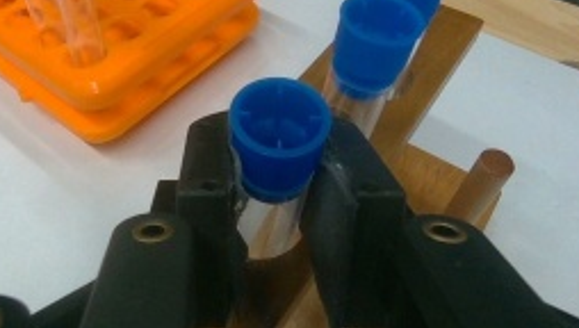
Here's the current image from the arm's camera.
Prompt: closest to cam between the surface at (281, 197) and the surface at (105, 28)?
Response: The surface at (281, 197).

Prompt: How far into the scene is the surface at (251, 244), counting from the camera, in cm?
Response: 9.0 cm.

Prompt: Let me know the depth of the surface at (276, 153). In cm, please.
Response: 7.3 cm.

